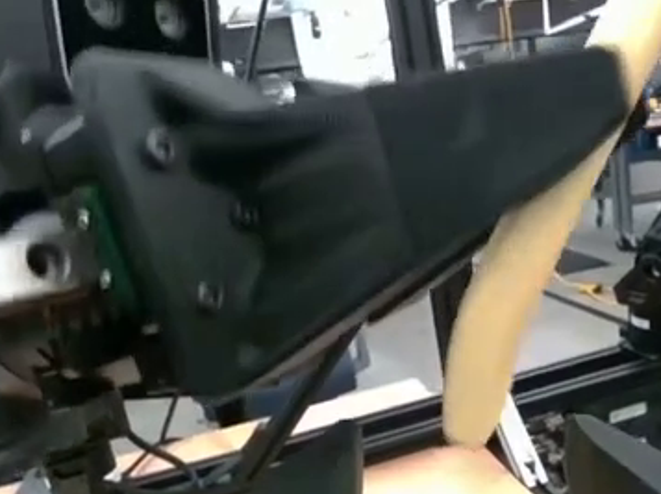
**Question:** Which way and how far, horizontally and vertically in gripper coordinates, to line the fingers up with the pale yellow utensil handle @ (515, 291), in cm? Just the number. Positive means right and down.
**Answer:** 1.0, -2.5

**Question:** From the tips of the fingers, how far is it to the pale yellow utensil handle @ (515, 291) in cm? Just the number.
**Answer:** 2.8

